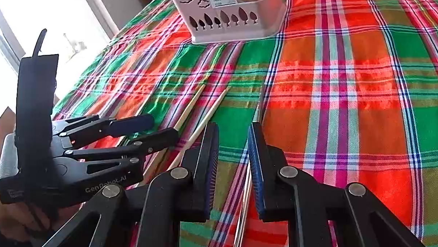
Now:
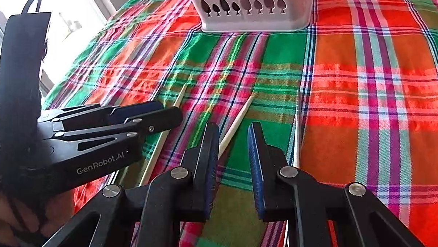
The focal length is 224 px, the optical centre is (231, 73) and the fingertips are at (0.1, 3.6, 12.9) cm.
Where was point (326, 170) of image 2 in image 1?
[280, 143]
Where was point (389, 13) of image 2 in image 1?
[352, 16]
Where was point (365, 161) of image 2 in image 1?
[315, 135]
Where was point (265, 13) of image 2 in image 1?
[240, 25]
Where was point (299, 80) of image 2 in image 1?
[264, 75]
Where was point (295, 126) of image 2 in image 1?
[257, 110]
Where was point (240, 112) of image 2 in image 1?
[215, 102]
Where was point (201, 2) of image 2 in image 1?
[190, 19]
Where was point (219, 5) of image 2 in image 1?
[204, 20]
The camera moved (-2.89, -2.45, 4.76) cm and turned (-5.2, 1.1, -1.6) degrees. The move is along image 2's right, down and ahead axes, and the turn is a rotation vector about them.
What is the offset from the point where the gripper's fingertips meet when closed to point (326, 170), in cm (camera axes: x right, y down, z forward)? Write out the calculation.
Match in image 1: (280, 143)
Lens distortion: too large to triangulate
Estimated depth ≈ 13.2 cm
Right of the camera ≈ 6.5 cm
Down from the camera ≈ 6.6 cm
Offset = (right, down, depth) − fingertips = (6.5, 6.6, 13.2) − (0.1, 3.6, 12.9) = (6.4, 3.0, 0.3) cm
Would closing now pinch that exact spot? no
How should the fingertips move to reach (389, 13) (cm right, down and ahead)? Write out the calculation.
Match in image 1: (352, 16)
Lens distortion: too large to triangulate
Estimated depth ≈ 21.1 cm
Right of the camera ≈ 18.9 cm
Down from the camera ≈ -7.2 cm
Offset = (right, down, depth) − fingertips = (18.9, -7.2, 21.1) − (0.1, 3.6, 12.9) = (18.8, -10.8, 8.2) cm
Would closing now pinch that exact spot? no
